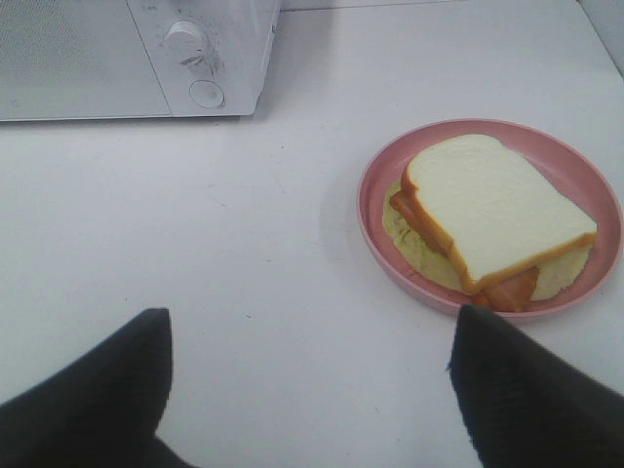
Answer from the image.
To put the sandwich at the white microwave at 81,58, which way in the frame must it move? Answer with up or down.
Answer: up
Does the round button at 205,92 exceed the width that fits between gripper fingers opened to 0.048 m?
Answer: no
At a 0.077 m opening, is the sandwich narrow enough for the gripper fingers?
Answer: no
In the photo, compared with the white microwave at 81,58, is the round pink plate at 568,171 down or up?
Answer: down
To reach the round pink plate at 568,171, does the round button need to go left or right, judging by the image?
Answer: right
